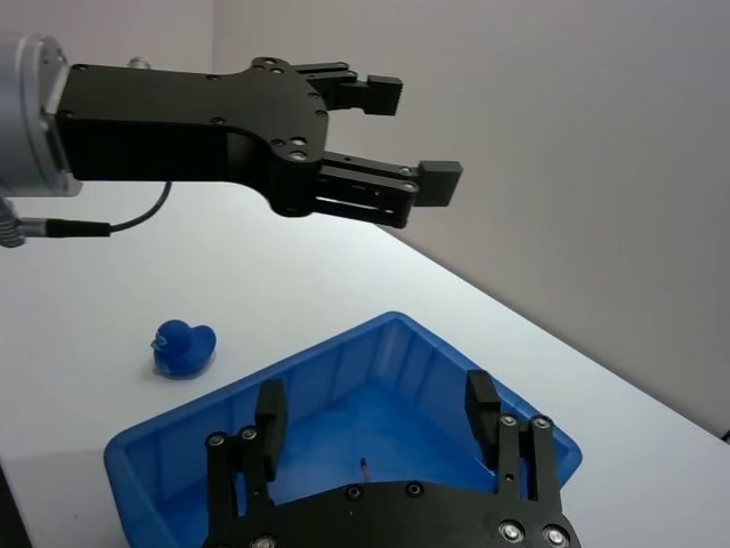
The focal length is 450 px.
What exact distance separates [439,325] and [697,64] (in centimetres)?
33.4

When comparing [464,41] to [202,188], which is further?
[202,188]

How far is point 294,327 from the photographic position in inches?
18.09

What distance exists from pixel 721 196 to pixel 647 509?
0.274m

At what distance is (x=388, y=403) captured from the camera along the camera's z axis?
14.93 inches

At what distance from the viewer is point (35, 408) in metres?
0.331

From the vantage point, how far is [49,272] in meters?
0.453

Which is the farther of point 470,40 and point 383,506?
point 470,40

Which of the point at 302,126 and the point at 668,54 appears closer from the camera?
the point at 302,126

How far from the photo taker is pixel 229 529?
0.103 meters

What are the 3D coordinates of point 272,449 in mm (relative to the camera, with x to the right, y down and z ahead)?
(-30, 57, 147)

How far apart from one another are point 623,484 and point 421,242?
377 millimetres

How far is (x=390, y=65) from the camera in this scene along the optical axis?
60.1 centimetres

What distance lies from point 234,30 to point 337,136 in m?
0.337

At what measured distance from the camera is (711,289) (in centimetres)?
41.5

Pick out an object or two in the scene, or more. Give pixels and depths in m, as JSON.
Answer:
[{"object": "box", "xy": [341, 372], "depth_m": 0.351}, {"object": "small blue duck toy", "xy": [181, 347], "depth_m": 0.368}]

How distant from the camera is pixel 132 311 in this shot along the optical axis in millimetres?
431

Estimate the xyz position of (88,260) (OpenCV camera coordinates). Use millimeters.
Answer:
(-295, -15, 480)
